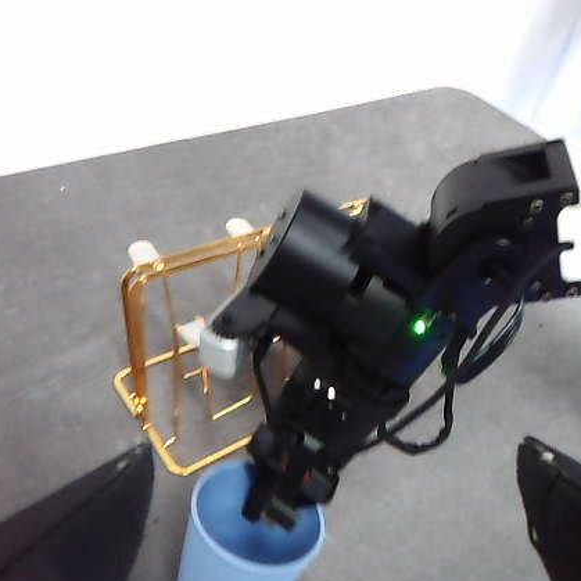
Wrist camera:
How far must the arm move sideways so the gripper is aligned with the blue cup seen at column 240, row 565 in millimetres? Digits only. Use signs: + is right.

-50

how far in front of the tool tip is the blue cup seen at column 240, row 565, along the approach
Give it in millimetres. Digits only.

154

